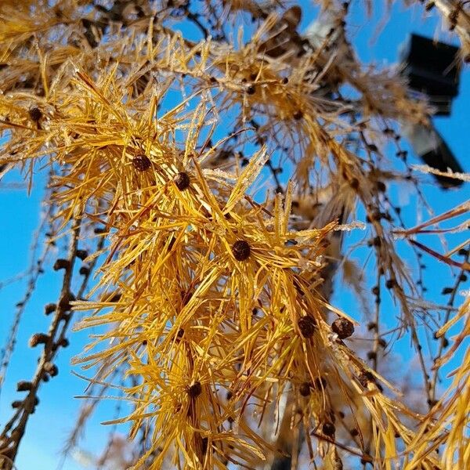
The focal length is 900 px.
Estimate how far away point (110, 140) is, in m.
1.117
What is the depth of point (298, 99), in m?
1.361
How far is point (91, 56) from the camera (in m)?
1.265
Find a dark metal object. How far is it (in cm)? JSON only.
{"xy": [440, 94], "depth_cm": 219.5}
